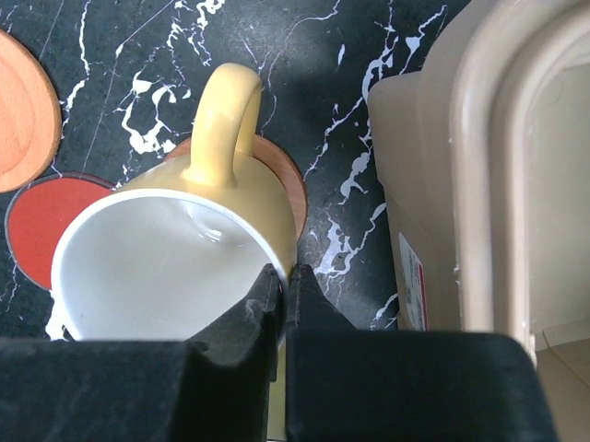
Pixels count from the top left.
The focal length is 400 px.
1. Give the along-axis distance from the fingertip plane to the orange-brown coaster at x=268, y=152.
9.2 cm in the pointing direction.
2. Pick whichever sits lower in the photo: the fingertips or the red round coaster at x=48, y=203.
The fingertips are lower in the photo.
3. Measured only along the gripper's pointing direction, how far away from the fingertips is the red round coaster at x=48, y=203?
Close to 7.5 cm.
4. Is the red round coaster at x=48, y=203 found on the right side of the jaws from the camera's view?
No.
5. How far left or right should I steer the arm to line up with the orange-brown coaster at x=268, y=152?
Approximately 1.3 cm left.
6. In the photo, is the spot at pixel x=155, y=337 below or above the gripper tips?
The spot at pixel x=155, y=337 appears below the gripper tips in the photo.
